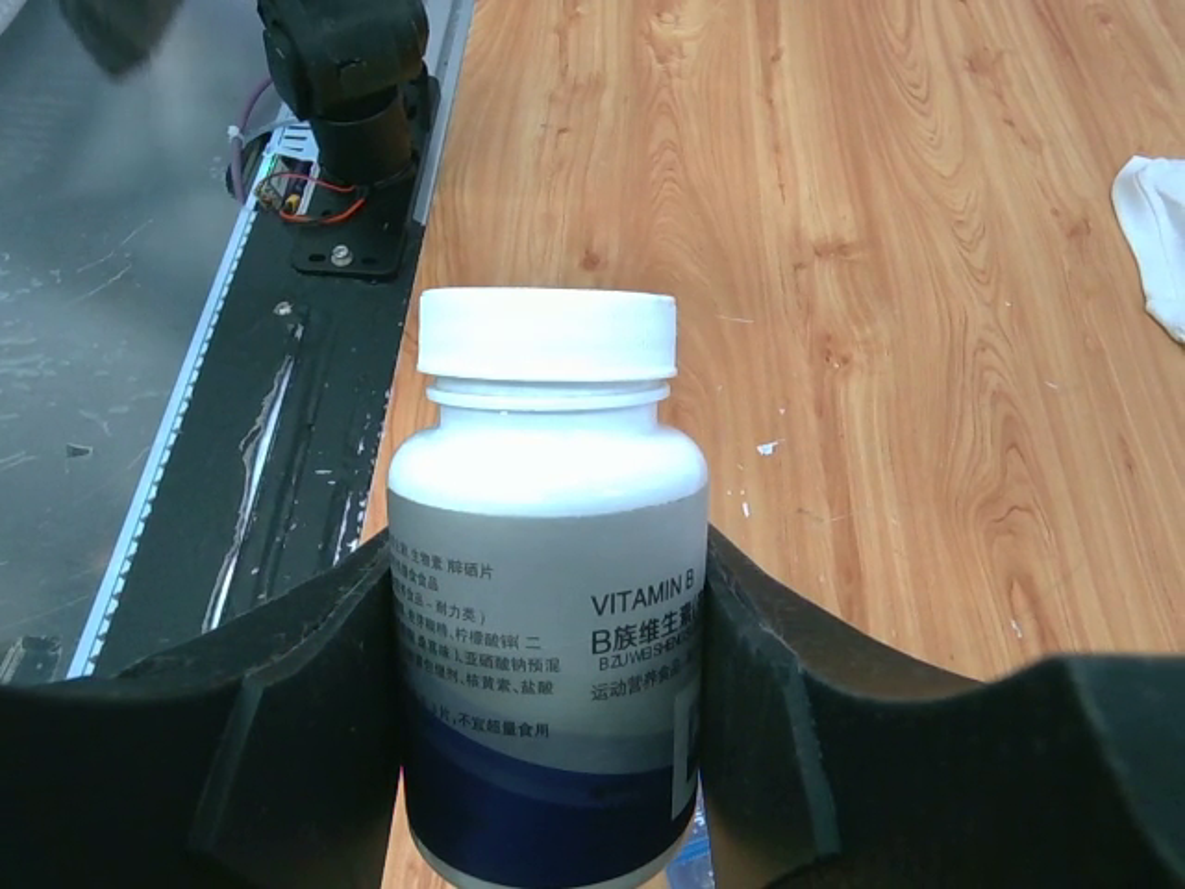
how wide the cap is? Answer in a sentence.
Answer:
That'd be about 12 mm.
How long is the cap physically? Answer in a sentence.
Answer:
I make the cap about 36 mm.
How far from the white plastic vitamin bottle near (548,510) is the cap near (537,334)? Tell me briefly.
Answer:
Around 23 mm, point to point.
